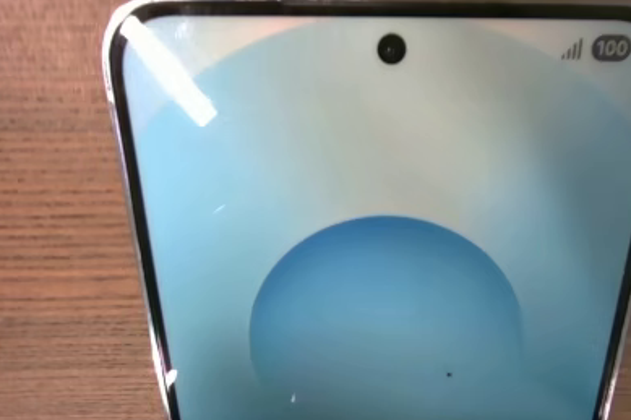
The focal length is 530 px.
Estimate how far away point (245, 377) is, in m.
0.080
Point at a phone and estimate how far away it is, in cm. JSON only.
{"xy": [393, 158], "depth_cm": 6.9}
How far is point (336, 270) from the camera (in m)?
0.074
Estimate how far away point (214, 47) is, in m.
0.064
